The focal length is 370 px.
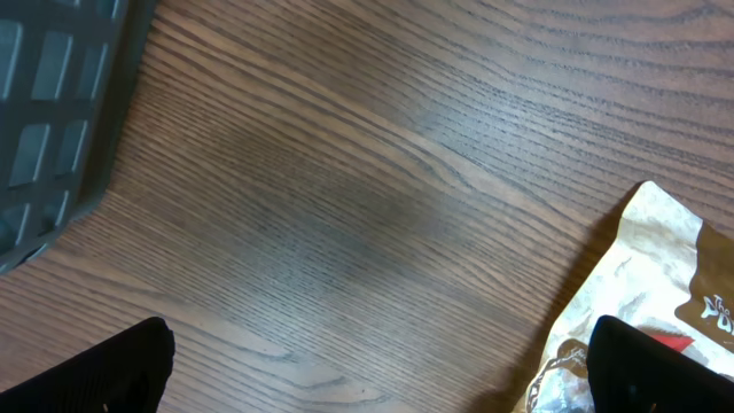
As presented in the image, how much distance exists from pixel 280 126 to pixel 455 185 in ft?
0.34

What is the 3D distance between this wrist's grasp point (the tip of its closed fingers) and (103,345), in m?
0.06

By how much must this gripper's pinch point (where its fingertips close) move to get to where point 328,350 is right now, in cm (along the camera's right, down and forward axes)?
(-2.5, 5.9, 14.6)

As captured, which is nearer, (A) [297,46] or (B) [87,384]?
(B) [87,384]

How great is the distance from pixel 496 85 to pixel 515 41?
0.02m

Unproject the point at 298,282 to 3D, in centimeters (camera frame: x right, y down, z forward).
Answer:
(-4.3, 4.6, 23.0)

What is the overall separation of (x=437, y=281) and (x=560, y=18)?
156 millimetres

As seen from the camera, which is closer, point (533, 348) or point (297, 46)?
point (297, 46)

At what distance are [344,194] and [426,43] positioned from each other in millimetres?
92

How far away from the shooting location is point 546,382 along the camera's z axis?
0.21 metres

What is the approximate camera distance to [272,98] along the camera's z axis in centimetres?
20.3

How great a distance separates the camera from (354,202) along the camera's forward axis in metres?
0.21

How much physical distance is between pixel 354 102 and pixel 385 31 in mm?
39

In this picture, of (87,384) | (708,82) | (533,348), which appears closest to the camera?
(87,384)

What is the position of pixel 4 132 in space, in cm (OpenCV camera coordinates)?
(-13.2, -2.7, 13.4)

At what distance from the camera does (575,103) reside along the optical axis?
0.20 metres

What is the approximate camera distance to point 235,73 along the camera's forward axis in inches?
7.91

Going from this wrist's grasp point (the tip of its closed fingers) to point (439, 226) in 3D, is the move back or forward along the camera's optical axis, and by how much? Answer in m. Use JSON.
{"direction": "forward", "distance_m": 0.121}

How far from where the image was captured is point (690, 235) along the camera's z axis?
0.667 ft

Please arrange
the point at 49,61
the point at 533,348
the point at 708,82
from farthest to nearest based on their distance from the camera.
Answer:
the point at 533,348 → the point at 708,82 → the point at 49,61

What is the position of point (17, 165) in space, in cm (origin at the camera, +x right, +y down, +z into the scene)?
(-13.9, -1.7, 14.6)

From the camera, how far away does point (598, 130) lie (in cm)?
19.9

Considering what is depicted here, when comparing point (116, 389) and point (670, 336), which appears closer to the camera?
point (116, 389)

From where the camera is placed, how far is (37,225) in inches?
6.77

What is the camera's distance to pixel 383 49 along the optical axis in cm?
19.5

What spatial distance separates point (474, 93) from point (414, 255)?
3.80 inches

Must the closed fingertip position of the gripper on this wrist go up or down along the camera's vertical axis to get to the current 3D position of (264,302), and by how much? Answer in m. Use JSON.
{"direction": "down", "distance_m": 0.026}
